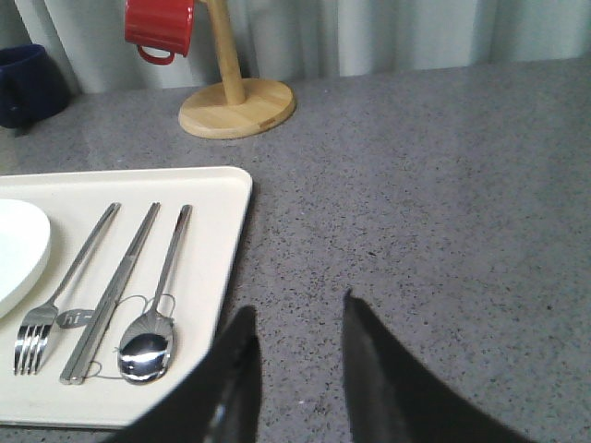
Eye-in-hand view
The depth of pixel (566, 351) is 28.3 cm.
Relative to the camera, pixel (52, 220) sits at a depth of 44.2 cm.
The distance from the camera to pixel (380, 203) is 41.4 cm.
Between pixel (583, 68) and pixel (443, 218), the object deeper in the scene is pixel (583, 68).
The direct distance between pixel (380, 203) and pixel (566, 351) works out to 18.3 cm.
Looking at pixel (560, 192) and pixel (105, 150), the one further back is pixel (105, 150).
